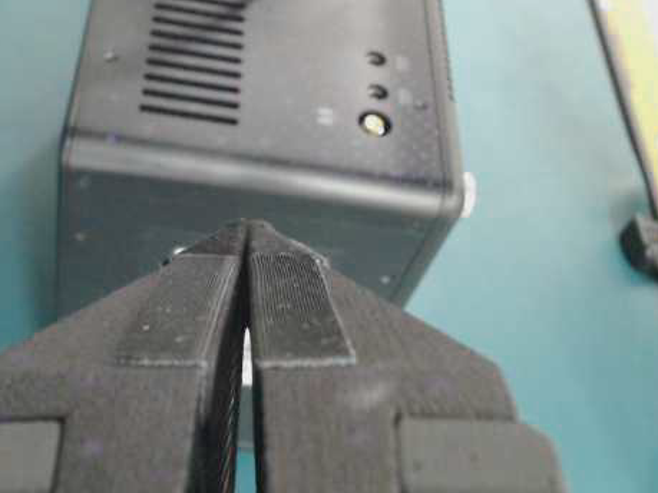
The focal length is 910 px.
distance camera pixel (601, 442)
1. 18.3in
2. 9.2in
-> 1.
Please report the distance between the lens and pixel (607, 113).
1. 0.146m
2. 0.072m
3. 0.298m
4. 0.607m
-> 4.
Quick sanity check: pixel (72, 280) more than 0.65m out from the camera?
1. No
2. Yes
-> 1.
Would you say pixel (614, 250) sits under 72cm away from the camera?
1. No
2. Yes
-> 2.
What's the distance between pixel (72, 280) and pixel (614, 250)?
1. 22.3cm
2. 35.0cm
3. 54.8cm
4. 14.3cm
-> 2.
